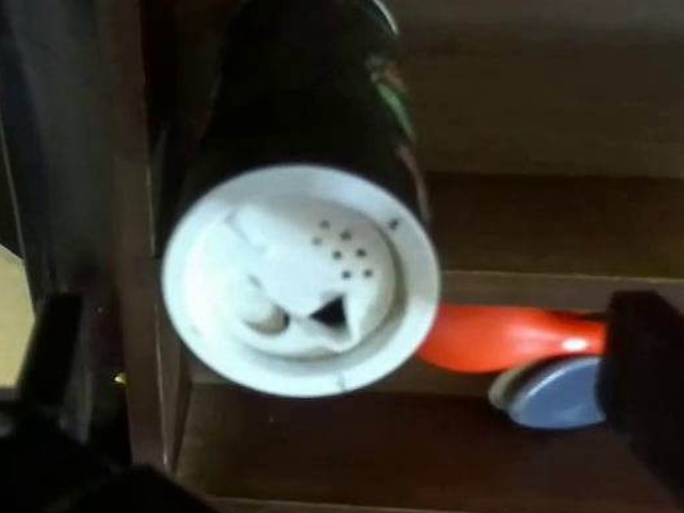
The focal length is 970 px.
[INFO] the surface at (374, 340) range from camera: 164 millimeters
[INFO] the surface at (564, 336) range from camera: 256 millimeters
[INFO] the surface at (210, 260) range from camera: 158 millimeters
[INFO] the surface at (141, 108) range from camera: 197 millimeters
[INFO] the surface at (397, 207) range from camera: 154 millimeters
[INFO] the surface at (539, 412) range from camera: 272 millimeters
